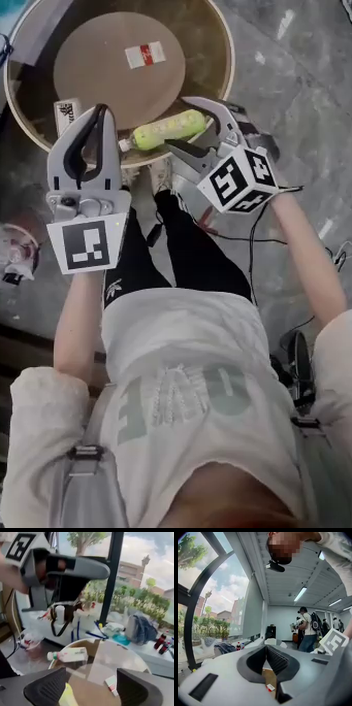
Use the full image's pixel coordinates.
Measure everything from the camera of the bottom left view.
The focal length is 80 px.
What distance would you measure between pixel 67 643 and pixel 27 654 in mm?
488

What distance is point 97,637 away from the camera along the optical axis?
2.257 feet

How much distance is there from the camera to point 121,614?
39.21 inches

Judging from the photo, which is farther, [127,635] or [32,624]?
[32,624]

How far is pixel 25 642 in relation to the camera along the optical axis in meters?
0.582

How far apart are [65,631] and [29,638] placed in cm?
37.1

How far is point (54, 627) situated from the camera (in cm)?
81.3

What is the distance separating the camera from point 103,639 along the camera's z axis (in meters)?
0.578

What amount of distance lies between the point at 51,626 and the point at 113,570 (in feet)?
2.805

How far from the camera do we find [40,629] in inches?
37.34

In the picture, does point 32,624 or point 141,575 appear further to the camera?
point 32,624

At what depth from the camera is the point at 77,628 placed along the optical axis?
72.7 centimetres

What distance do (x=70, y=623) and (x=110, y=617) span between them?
23.44 inches

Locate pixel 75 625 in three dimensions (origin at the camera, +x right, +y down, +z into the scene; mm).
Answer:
(-113, 66, 755)

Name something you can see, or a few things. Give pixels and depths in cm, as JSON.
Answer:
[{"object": "white bottle", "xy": [68, 654], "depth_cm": 36.2}]

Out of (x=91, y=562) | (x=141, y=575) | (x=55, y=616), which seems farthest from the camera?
(x=55, y=616)

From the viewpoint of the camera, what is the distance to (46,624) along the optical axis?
0.870 metres

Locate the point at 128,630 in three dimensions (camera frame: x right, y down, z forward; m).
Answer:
(0.413, 0.101, 0.683)
